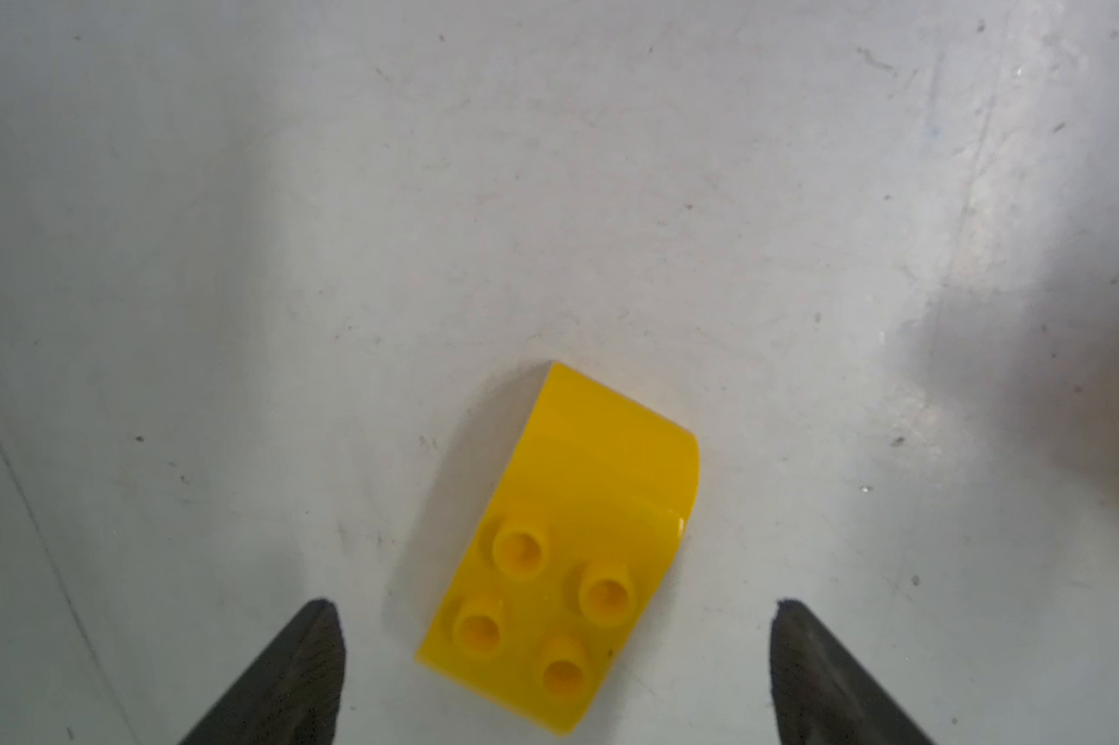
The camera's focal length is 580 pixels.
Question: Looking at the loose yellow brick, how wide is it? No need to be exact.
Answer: 30 mm

